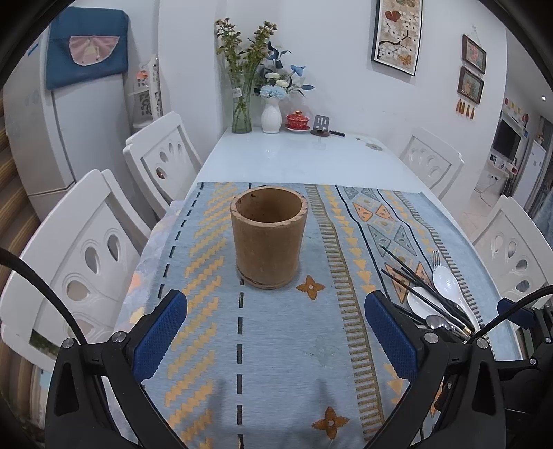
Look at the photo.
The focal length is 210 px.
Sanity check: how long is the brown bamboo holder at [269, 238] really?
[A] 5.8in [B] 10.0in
[A] 5.8in
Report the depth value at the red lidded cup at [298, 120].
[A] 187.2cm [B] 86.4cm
[B] 86.4cm
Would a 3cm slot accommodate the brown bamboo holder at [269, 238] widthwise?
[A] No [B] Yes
[A] No
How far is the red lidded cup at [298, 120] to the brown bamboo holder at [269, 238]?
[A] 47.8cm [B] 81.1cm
[B] 81.1cm
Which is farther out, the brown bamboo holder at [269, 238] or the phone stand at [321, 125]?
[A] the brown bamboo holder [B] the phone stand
[B] the phone stand
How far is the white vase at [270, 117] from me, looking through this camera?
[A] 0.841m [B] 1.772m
[A] 0.841m
